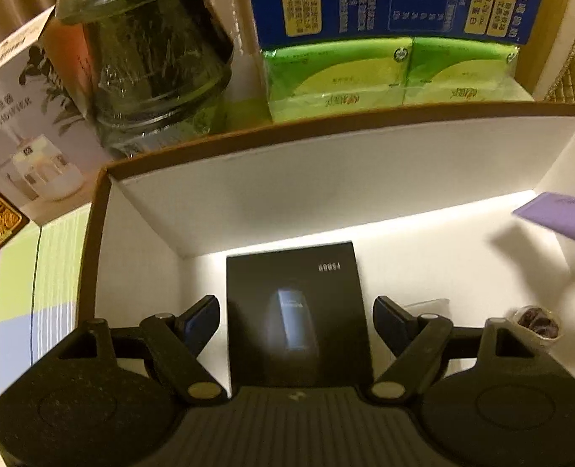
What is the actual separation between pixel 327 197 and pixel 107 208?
0.13 metres

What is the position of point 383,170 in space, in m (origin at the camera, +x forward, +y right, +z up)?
(0.181, 0.058, 0.038)

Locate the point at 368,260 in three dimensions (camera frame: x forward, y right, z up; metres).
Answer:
(0.228, 0.061, -0.021)

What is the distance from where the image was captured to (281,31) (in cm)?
20.5

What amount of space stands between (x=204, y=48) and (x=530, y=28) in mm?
317

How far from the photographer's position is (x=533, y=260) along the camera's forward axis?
0.21 meters

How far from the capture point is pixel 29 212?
0.25m

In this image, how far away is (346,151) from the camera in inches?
6.40

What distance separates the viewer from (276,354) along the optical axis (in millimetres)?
161

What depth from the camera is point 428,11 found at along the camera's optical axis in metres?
0.19

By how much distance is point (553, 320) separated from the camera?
144 millimetres

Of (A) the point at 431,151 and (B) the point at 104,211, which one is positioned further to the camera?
(A) the point at 431,151

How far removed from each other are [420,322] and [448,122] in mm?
113

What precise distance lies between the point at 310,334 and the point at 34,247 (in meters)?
0.32

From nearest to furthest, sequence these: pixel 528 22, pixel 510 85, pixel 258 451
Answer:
pixel 258 451 → pixel 528 22 → pixel 510 85

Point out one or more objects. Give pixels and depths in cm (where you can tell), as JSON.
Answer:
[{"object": "white-lined cardboard box", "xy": [345, 121], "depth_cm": 14.6}, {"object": "clear wrapper", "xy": [429, 306]}, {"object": "black product carton", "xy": [297, 315], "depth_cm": 17.1}, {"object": "humidifier box", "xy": [30, 125]}]

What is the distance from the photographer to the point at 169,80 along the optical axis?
19.9cm

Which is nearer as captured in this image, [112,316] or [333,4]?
[112,316]
